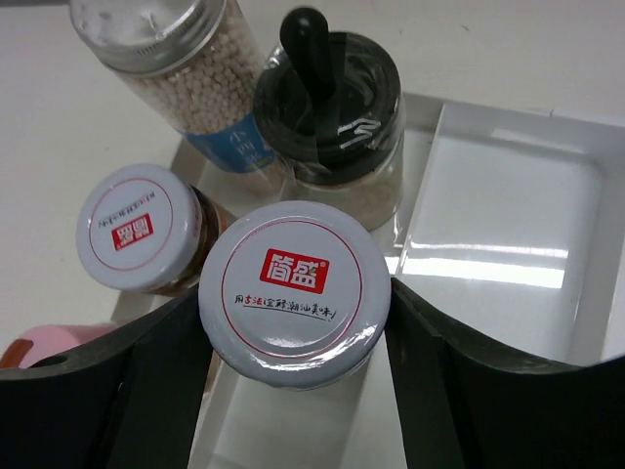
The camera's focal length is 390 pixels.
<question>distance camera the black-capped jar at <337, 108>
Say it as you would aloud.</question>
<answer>Fifteen centimetres</answer>
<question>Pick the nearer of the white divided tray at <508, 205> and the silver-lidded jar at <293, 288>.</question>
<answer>The silver-lidded jar</answer>
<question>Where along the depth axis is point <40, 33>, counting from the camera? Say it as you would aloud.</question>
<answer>Thirty-seven centimetres</answer>
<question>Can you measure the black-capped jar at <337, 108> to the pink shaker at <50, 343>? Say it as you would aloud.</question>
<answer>Fifteen centimetres</answer>
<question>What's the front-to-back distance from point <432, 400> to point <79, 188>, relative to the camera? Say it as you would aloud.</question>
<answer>Twenty-three centimetres</answer>
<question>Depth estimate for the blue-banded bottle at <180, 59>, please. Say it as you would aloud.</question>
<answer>Fourteen centimetres</answer>
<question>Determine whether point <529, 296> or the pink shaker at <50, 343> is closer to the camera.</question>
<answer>The pink shaker at <50, 343></answer>
